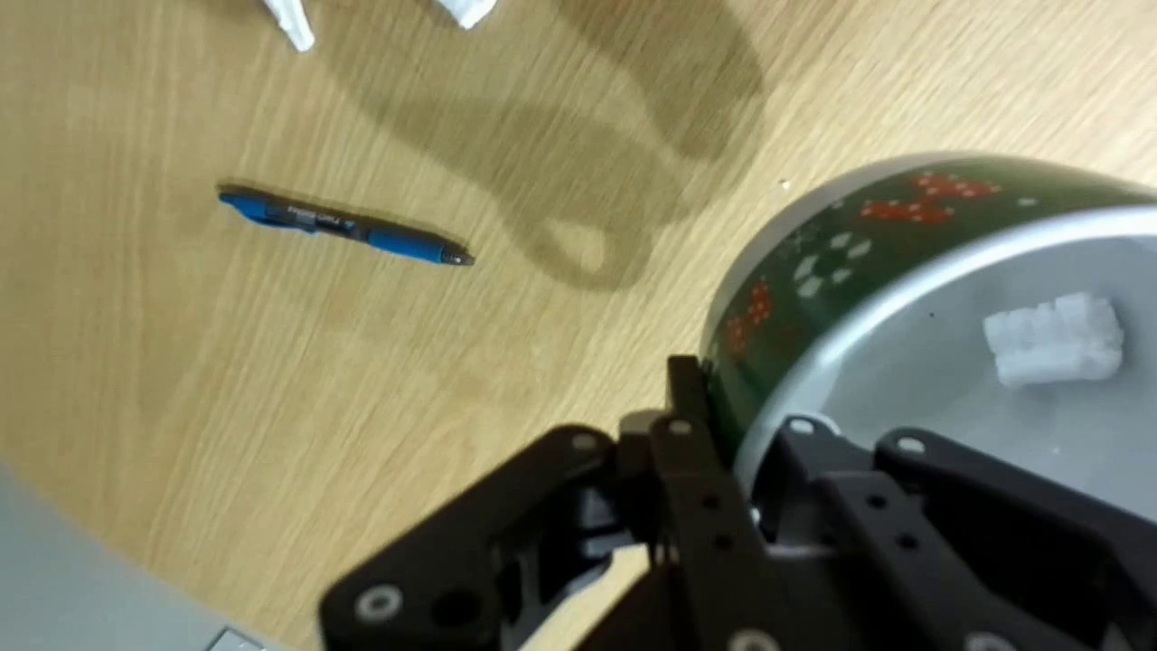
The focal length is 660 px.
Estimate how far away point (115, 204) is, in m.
0.371
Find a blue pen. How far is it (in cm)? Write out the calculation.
Location: (344, 226)
Edges: (217, 196), (474, 260)
Span in the image = √((474 - 217)² + (260 - 196)²) = 265 px
Actual span ≈ 14.1 cm
Depth = focal length · actual span / span in the image = 660 · 14.1 / 265 = 35.1 cm
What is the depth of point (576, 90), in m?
0.281
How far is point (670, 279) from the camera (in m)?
0.311
